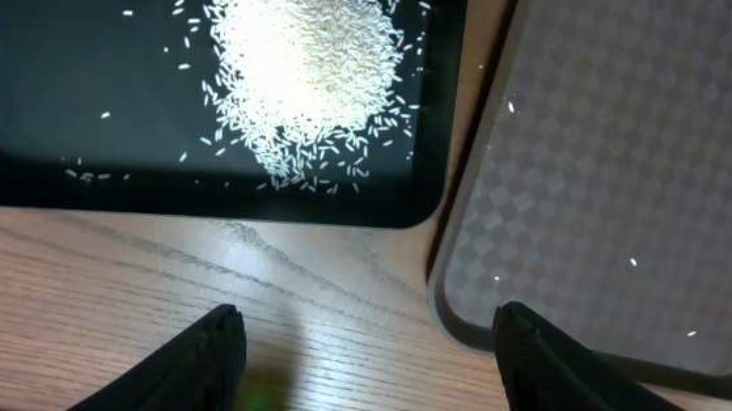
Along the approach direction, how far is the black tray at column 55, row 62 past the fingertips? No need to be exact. 17 centimeters.
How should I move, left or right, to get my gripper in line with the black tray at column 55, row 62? Left.
